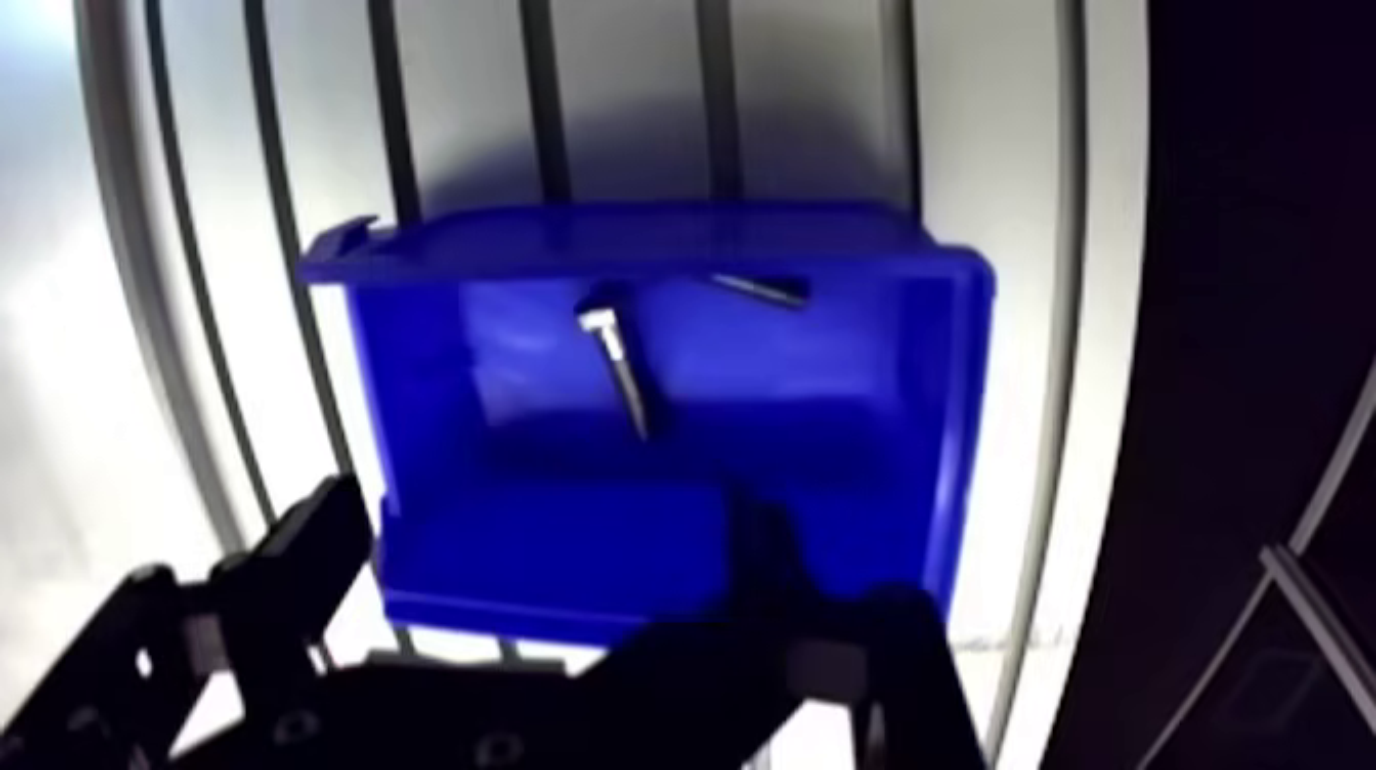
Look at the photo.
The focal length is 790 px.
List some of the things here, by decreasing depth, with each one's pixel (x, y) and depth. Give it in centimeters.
- blue plastic bin: [826, 361], 23.0 cm
- black metal rod: [562, 181], 22.6 cm
- black metal rod: [394, 142], 22.5 cm
- silver metal bolt: [600, 320], 22.0 cm
- silver metal bolt: [785, 293], 21.5 cm
- black metal rod: [101, 31], 21.1 cm
- black metal rod: [1071, 228], 21.0 cm
- black metal rod: [910, 127], 20.9 cm
- black metal rod: [723, 62], 20.7 cm

